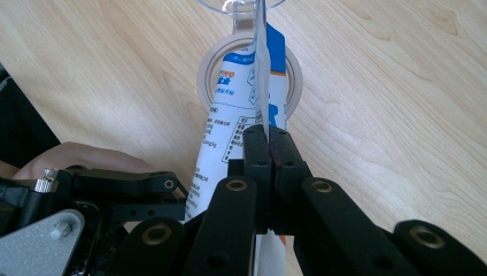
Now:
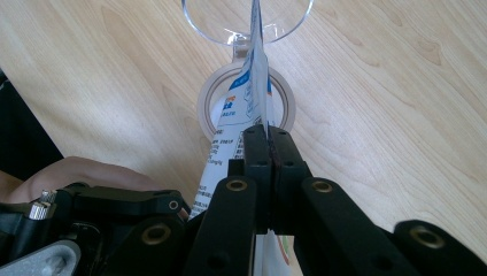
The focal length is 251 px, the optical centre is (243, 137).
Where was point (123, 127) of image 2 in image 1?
[124, 115]
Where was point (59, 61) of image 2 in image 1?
[57, 52]
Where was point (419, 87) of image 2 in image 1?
[435, 60]
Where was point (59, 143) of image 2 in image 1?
[60, 135]
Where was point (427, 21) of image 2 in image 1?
out of view
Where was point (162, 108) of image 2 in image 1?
[163, 95]
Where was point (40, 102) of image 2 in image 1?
[40, 95]
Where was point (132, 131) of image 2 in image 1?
[134, 120]
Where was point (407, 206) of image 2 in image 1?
[427, 187]
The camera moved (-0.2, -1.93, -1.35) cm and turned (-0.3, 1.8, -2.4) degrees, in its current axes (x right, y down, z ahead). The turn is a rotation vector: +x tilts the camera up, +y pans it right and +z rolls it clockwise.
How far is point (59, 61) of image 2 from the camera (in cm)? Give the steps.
Same point in image 1: (57, 52)
Lens distortion: small
With the camera's turn undone = (57, 52) rotated by (0.3, -1.8, 2.4) degrees = (48, 40)
Parallax in y = 40 − 61 = -21 px
Pixels from centre = 40 − 137 = -97 px
Depth = (focal length × move down − pixels from centre × move ahead) ÷ parallax = (251 × (-1.93) − (-97) × (-1.35)) ÷ (-21) = (-484.43 − 130.95) ÷ (-21) = -615.38 ÷ (-21) = 29.3 cm
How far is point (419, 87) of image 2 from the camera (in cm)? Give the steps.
Same point in image 1: (435, 60)
Lens distortion: small
With the camera's turn undone = (435, 60) rotated by (0.3, -1.8, 2.4) degrees = (426, 68)
Parallax in y = 68 − 87 = -19 px
Pixels from centre = 68 − 137 = -69 px
Depth = (focal length × move down − pixels from centre × move ahead) ÷ parallax = (251 × (-1.93) − (-69) × (-1.35)) ÷ (-19) = (-484.43 − 93.15) ÷ (-19) = -577.58 ÷ (-19) = 30.4 cm
